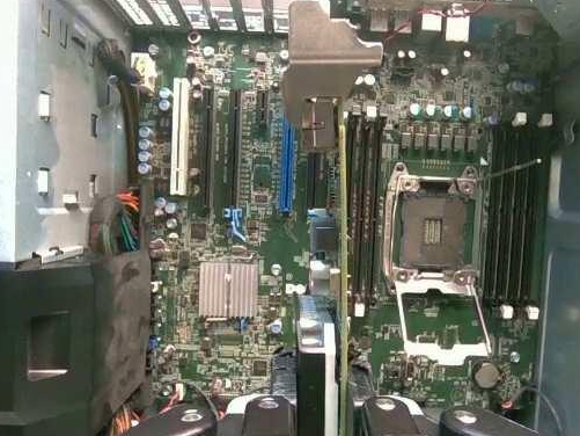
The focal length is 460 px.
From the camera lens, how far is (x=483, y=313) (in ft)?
1.175

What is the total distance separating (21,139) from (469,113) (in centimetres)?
29.8

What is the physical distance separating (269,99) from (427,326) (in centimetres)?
21.7

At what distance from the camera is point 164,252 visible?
35.5 centimetres

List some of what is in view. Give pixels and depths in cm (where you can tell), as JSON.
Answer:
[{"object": "silvery end bracket", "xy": [327, 55]}, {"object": "processor socket", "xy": [433, 231], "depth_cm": 35.6}, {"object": "motherboard", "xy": [240, 176], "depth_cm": 35.5}]

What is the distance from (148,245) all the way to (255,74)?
0.153 meters

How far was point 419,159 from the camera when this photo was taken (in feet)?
1.165

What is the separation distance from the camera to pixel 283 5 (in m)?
0.300

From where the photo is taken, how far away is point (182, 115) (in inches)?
13.52

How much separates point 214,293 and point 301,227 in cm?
8.4

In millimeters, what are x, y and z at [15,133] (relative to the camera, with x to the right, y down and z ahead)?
(-126, -38, 210)

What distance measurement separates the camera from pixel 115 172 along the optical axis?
330 mm

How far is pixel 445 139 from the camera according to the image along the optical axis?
1.152 ft

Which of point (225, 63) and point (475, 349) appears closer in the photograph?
point (475, 349)

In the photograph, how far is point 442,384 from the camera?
36.1 centimetres

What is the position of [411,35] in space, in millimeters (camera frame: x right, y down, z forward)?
(91, -136, 341)

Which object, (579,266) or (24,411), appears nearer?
(24,411)

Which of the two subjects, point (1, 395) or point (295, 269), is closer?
point (1, 395)
